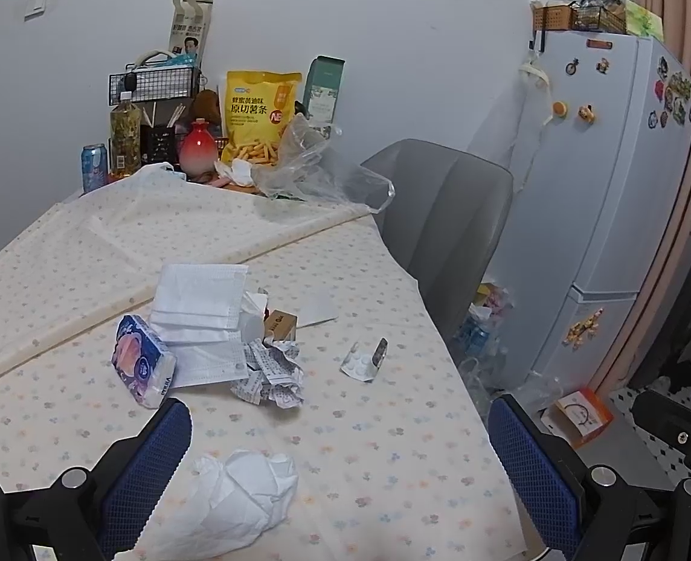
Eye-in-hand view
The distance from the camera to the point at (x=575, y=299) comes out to 102.9 centimetres.
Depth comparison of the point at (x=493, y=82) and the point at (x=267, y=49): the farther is the point at (x=493, y=82).
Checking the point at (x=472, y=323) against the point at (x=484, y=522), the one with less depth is the point at (x=484, y=522).
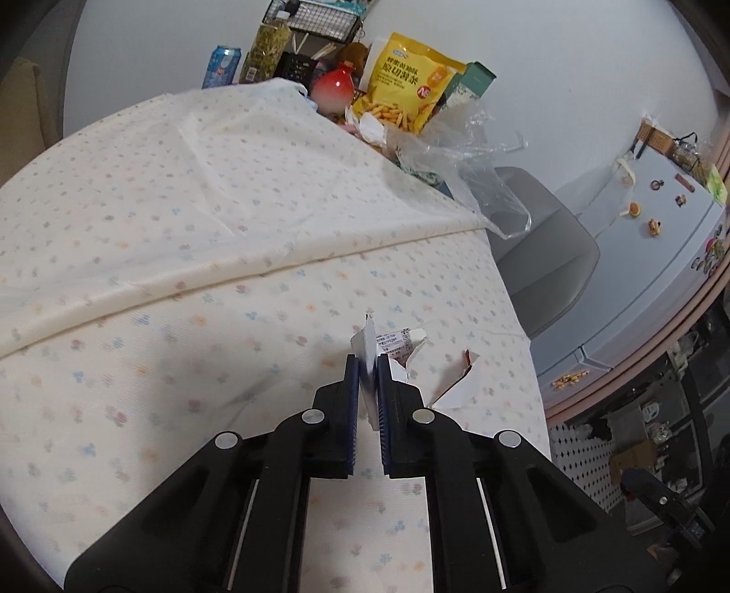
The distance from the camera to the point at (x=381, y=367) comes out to 11.1 centimetres.
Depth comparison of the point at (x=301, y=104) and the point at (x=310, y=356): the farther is the point at (x=301, y=104).
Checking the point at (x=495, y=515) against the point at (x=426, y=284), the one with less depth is the point at (x=495, y=515).
